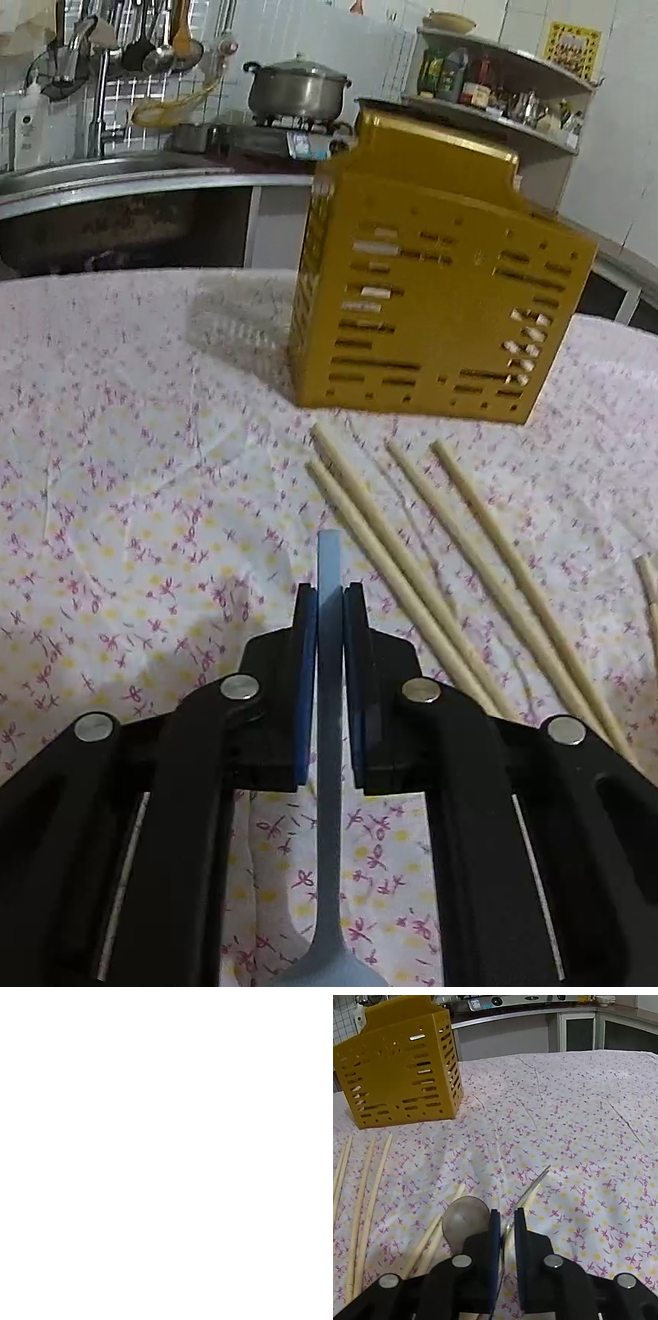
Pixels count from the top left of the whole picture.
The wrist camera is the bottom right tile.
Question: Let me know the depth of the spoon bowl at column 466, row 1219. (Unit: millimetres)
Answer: 164mm

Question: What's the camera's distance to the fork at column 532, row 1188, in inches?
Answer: 7.4in

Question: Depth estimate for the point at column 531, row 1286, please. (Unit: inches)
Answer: 2.8in

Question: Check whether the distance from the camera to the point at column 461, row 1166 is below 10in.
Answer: yes

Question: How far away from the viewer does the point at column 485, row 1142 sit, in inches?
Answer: 9.4in

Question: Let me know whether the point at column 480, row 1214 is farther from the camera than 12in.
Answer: no

